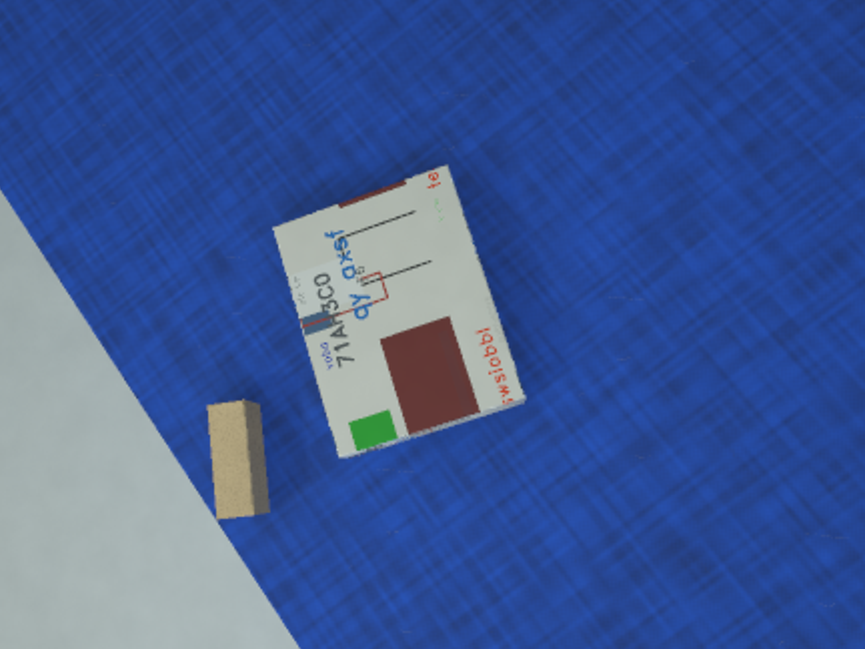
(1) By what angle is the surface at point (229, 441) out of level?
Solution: Approx. 0°.
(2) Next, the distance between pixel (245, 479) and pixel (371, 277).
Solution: Approx. 135 millimetres.
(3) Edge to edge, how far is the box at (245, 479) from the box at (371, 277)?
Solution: Approx. 45 millimetres.
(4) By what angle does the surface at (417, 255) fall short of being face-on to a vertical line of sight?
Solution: Approx. 0°.
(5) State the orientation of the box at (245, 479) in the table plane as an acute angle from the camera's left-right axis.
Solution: Approx. 83°.
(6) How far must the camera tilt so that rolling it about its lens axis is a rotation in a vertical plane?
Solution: Approx. 76°.
